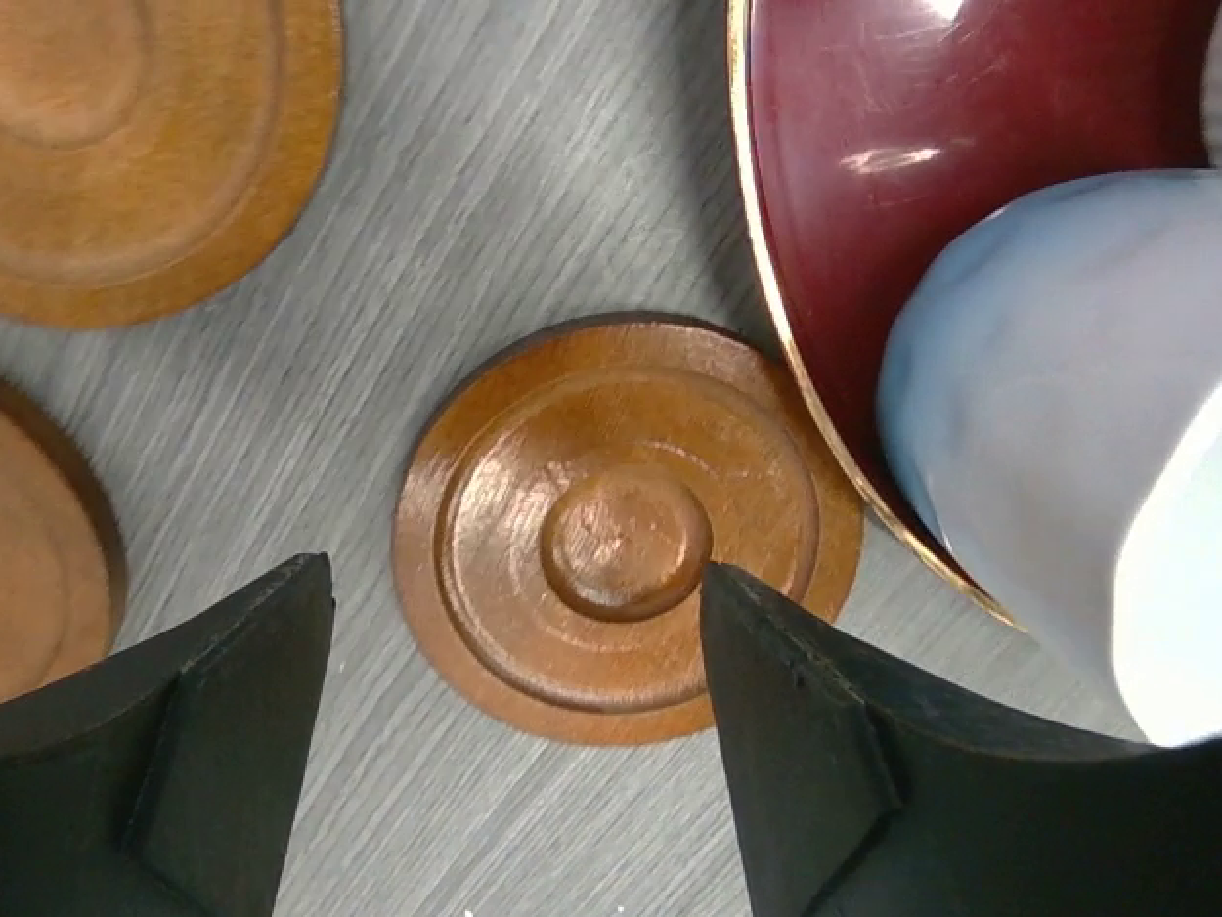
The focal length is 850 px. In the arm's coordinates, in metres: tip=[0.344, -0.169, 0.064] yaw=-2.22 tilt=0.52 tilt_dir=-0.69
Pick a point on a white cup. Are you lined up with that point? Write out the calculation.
White cup: at (1117, 382)
Going straight down, the gripper lands at: (511, 487)
Gap right in the image ≈ 0.081 m
Gap up in the image ≈ 0.042 m
Image right, in the arm's axes = (cos(yaw), sin(yaw)) = (cos(-2.22), sin(-2.22)) = (-0.605, -0.797)
Image up, in the arm's axes = (-sin(yaw), cos(yaw)) = (0.797, -0.605)
Move = gap right * image right + gap up * image up = 0.081 * (-0.605, -0.797) + 0.042 * (0.797, -0.605) = (-0.016, -0.090) m
Target = tip + move = (0.344, -0.169) + (-0.016, -0.090) = (0.328, -0.259) m
Length of the move = sqrt((-0.016)^2 + (-0.090)^2) = 0.091 m
Lined up (within 0.02 m)? 0.091 >= 0.02, so no
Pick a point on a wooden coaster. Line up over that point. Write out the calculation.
Wooden coaster: at (63, 151)
Going straight down, the gripper lands at: (511, 487)
Gap right in the image ≈ -0.084 m
Gap up in the image ≈ 0.072 m
Image right, in the arm's axes = (cos(yaw), sin(yaw)) = (cos(-2.22), sin(-2.22)) = (-0.605, -0.797)
Image up, in the arm's axes = (-sin(yaw), cos(yaw)) = (0.797, -0.605)
Move = gap right * image right + gap up * image up = -0.084 * (-0.605, -0.797) + 0.072 * (0.797, -0.605) = (0.108, 0.023) m
Target = tip + move = (0.344, -0.169) + (0.108, 0.023) = (0.452, -0.146) m
Length of the move = sqrt(0.108^2 + 0.023^2) = 0.110 m
Lined up already (within 0.02 m)? 0.110 >= 0.02, so no
